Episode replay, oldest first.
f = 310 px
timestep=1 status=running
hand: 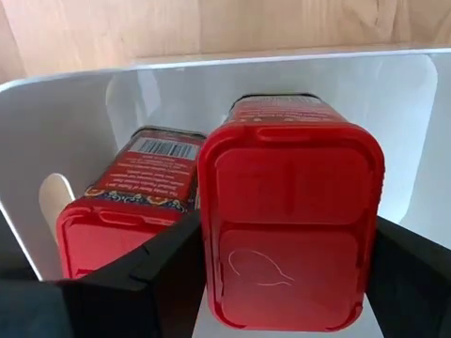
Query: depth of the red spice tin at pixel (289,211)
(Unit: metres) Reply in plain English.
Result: The red spice tin at pixel (289,211) is at a depth of 0.076 meters.
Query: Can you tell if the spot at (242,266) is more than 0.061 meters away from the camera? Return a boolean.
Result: True
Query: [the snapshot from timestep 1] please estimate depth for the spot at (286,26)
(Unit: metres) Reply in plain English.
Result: The z-distance from the camera to the spot at (286,26) is 0.149 meters.
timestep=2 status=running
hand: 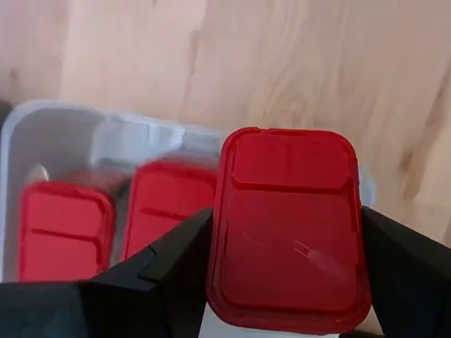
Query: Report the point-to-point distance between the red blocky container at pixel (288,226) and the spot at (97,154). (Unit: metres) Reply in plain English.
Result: Straight-line distance, the red blocky container at pixel (288,226) to the spot at (97,154): 0.198 meters.
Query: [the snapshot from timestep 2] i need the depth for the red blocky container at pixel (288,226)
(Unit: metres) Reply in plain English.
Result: The range from the camera to the red blocky container at pixel (288,226) is 0.089 meters.
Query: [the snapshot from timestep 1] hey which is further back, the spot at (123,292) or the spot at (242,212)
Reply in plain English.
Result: Of the spot at (123,292) and the spot at (242,212), the camera is farther from the spot at (242,212).
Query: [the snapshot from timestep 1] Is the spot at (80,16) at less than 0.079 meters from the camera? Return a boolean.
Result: False
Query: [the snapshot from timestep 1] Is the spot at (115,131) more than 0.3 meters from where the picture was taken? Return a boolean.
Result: False
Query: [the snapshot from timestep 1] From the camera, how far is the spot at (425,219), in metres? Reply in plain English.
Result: The spot at (425,219) appears at a camera distance of 0.181 meters.
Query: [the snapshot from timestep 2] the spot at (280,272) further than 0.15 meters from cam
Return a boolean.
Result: False
